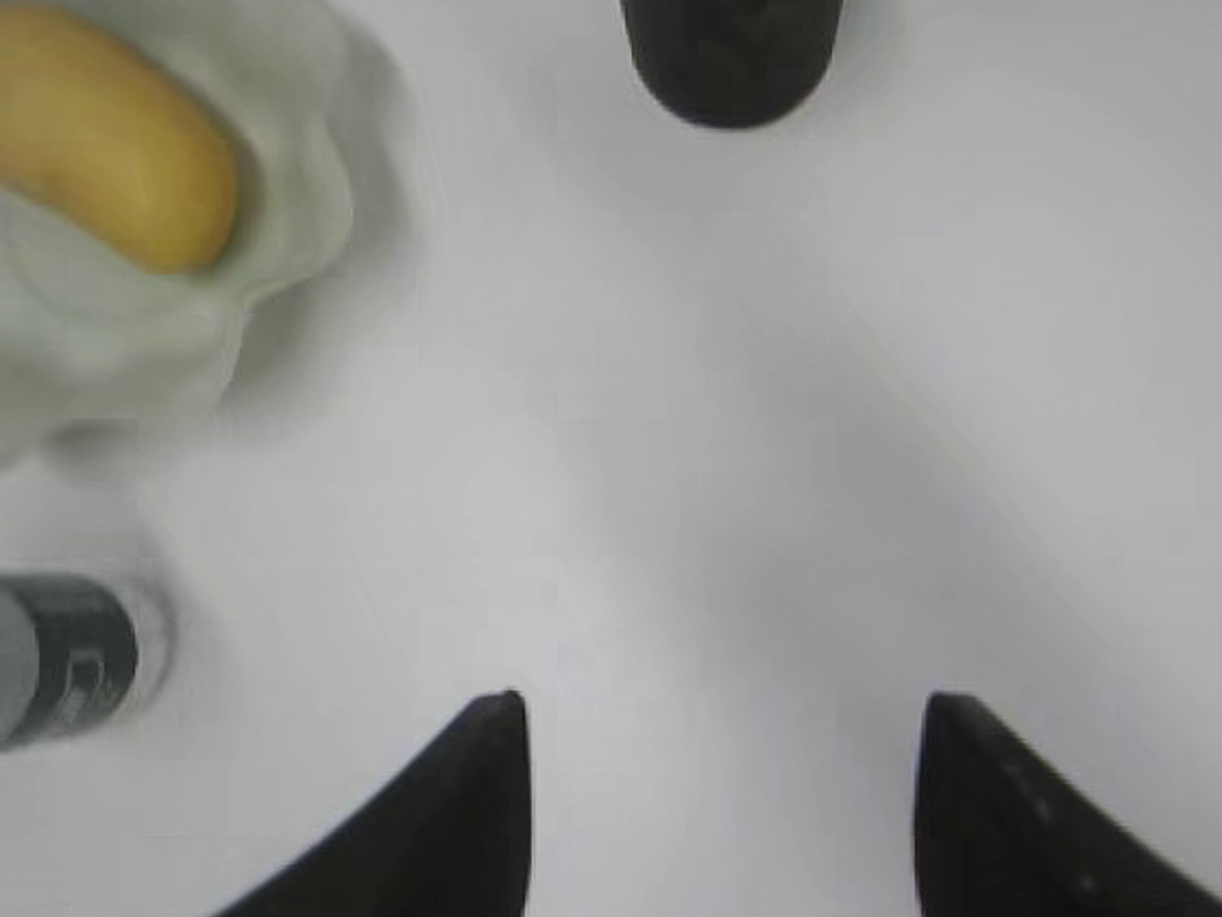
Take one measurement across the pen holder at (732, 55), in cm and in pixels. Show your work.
Real span: about 7.0 cm
Edge pixels: (634, 65), (828, 65)
Span in pixels = 828 - 634 = 194 px
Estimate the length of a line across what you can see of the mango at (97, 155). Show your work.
Real span: about 6.1 cm
Edge pixels: (62, 215), (152, 63)
Span in pixels = sqrt((152 - 62)^2 + (215 - 63)^2) = 177 px
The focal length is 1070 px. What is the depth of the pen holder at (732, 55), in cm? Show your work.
Depth = focal length * real span / span in pixels = 1070 * 7.0 / 194 = 38.6 cm
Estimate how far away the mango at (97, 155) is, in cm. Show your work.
Depth = focal length * real span / span in pixels = 1070 * 6.1 / 177 = 36.9 cm
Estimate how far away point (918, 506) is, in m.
0.38
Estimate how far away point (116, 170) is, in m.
0.36
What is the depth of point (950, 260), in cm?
39.1
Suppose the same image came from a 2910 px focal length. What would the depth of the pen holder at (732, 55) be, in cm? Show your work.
Depth = focal length * real span / span in pixels = 2910 * 7.0 / 194 = 105.0 cm
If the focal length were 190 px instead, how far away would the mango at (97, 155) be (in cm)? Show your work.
Depth = focal length * real span / span in pixels = 190 * 6.1 / 177 = 6.5 cm
